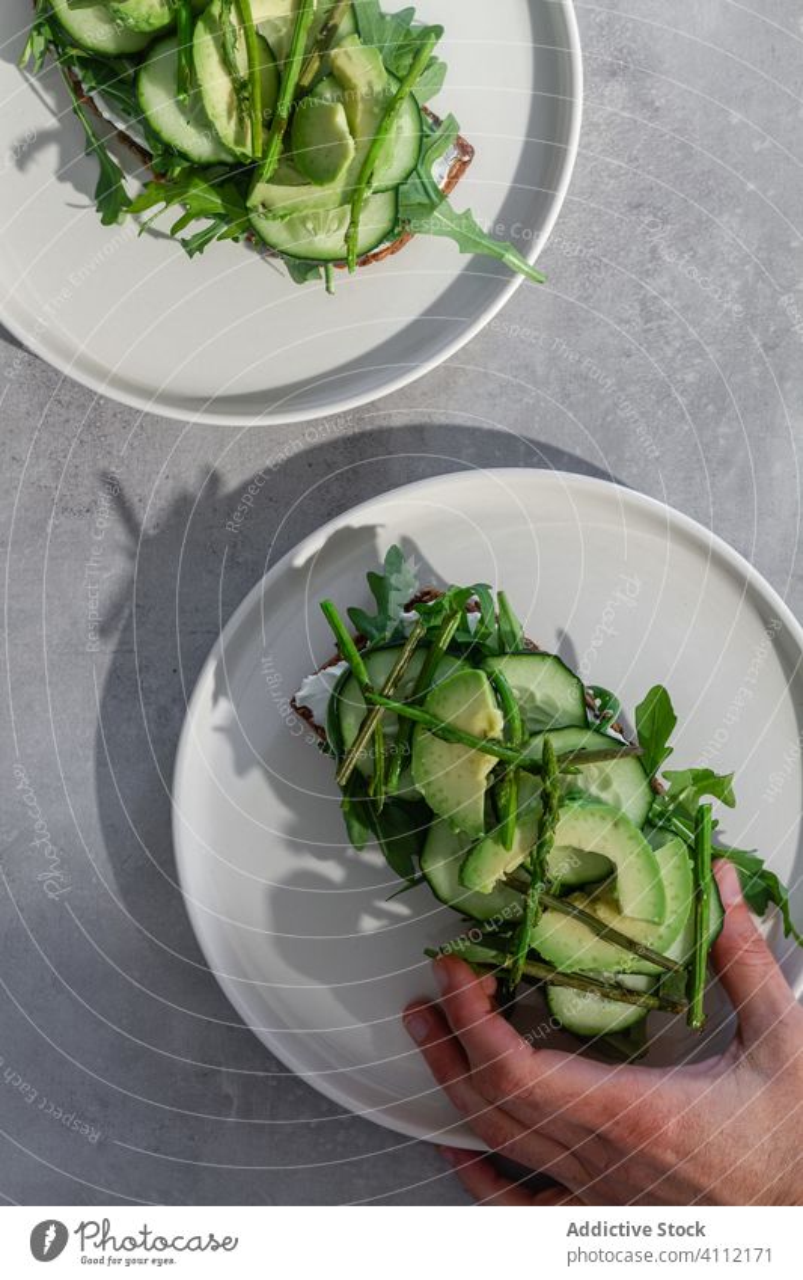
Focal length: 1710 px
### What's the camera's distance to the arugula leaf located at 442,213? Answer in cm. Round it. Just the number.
56

